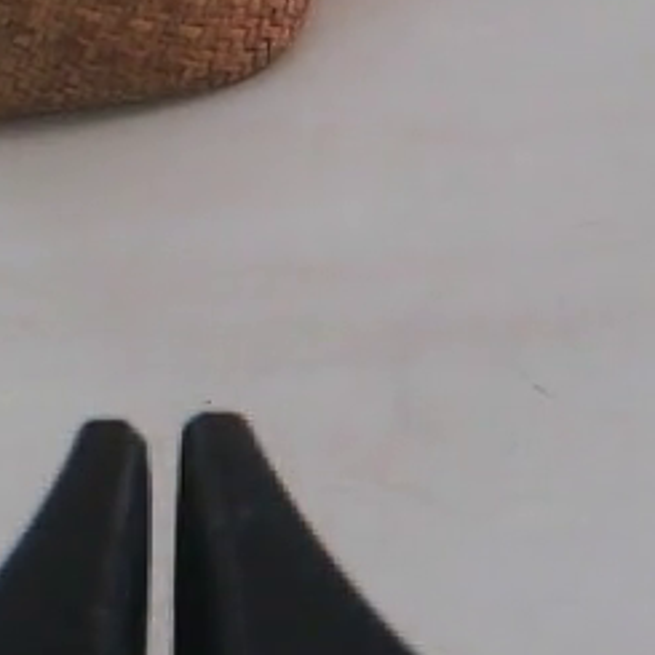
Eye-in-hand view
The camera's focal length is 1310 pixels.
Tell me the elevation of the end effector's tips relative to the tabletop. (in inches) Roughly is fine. ~7 inches
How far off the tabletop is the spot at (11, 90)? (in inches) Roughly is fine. ~1 inch
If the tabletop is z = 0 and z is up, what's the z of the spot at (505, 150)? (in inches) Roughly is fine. ~0 inches
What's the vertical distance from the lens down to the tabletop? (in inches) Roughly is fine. ~11 inches
